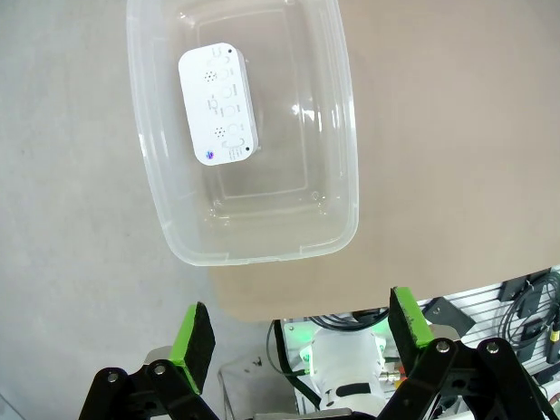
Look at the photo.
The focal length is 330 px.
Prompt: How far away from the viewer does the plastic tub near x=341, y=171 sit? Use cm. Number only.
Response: 34.4

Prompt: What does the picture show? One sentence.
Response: A robot gripper's black and green fingers are near a clear plastic tub with a white device inside it.

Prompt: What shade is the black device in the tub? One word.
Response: White

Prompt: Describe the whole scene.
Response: A clear plastic tub holding a white rounded rectangular device sits partly over a tan surface, with a grey area to the left. Two black gripper fingers with green edges reach in from the bottom. Behind them are white equipment with a green glow and some black cables.

